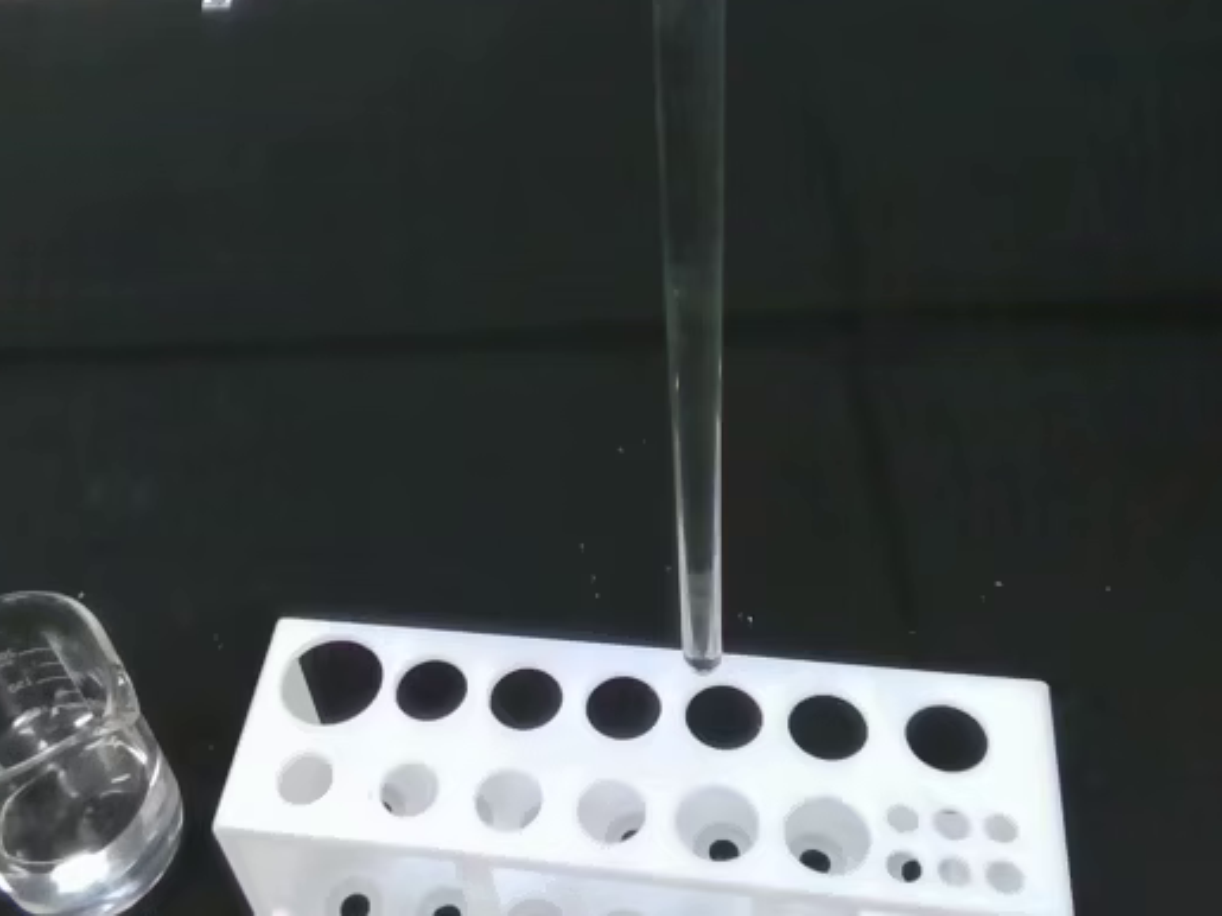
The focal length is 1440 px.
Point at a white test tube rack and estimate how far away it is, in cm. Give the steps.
Position in the image: (653, 765)
Edges: (231, 767), (1057, 767)
Apparent size = 1057 - 231 = 826 px
Physical size ≈ 23.4 cm
Distance from the camera = focal length · physical size / apparent size = 1440 · 23.4 / 826 = 40.8 cm
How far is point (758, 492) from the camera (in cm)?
59.0
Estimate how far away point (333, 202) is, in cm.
75.5
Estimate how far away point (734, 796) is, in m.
0.403
